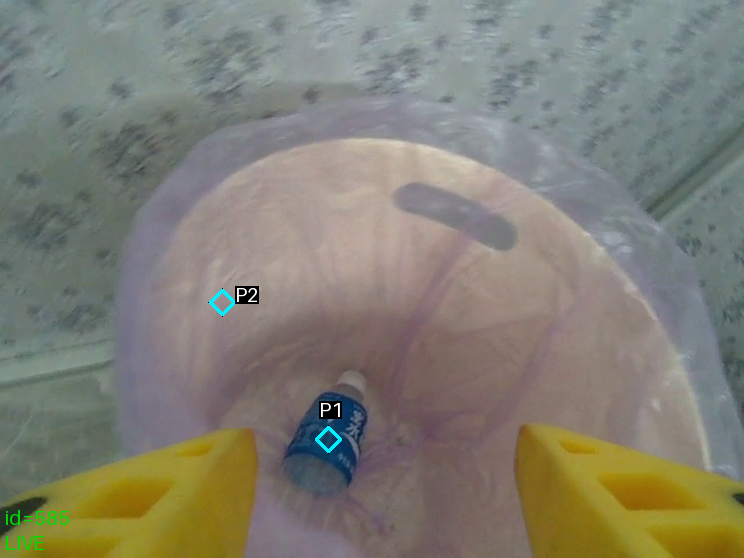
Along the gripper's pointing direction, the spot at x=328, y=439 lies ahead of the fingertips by 227 millimeters.
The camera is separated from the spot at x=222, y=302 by 265 millimeters.
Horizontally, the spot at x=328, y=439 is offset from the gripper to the left.
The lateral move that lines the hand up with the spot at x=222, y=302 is 93 millimeters to the left.
